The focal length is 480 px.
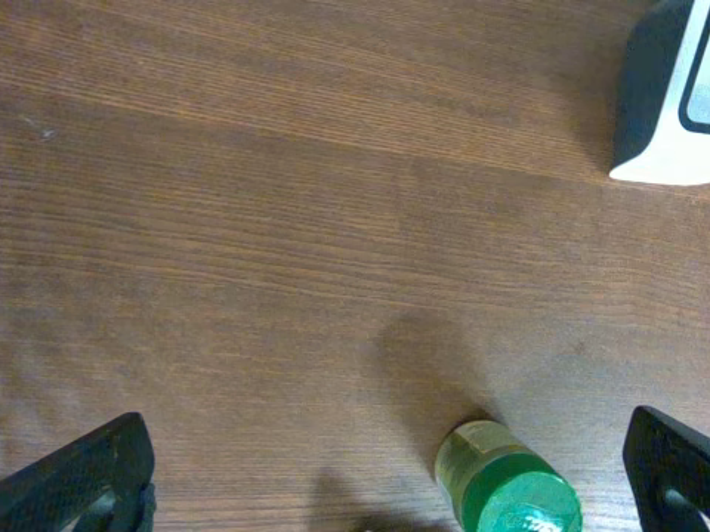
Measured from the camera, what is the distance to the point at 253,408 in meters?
0.33

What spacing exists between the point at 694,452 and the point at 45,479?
0.322ft

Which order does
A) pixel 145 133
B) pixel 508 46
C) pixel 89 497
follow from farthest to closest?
pixel 508 46
pixel 145 133
pixel 89 497

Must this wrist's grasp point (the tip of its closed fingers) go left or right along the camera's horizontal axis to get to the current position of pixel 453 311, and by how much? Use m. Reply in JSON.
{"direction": "right", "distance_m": 0.064}

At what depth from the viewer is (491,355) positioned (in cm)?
34.6

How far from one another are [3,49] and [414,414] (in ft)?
1.14

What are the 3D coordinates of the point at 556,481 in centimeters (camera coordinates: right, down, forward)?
(11.7, 12.4, 26.7)

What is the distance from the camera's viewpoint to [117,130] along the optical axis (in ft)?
1.02

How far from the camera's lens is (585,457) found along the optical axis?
1.174 ft

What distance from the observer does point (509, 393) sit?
0.35 meters

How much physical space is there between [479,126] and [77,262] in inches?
11.04

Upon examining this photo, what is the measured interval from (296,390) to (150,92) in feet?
0.70

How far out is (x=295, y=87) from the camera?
0.32 meters

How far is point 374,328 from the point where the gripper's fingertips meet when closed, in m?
0.24

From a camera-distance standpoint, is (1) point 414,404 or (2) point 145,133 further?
(1) point 414,404

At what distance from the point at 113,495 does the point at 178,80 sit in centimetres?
28.6

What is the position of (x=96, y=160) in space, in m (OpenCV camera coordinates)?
(-0.160, -0.066, 0.310)

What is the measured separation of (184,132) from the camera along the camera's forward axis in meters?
0.32

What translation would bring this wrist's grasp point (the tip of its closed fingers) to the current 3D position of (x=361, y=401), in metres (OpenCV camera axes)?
(-0.001, 0.061, 0.241)

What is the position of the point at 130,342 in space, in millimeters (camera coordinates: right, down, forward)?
(-142, 49, 317)

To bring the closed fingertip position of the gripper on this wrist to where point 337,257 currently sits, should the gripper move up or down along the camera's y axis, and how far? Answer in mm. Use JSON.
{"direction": "up", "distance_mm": 39}

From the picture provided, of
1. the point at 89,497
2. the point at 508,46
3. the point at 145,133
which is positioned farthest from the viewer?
the point at 508,46

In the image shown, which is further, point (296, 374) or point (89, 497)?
point (296, 374)

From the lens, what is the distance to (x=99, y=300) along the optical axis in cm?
31.3

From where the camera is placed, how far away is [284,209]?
324mm

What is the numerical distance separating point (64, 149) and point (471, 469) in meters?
0.32
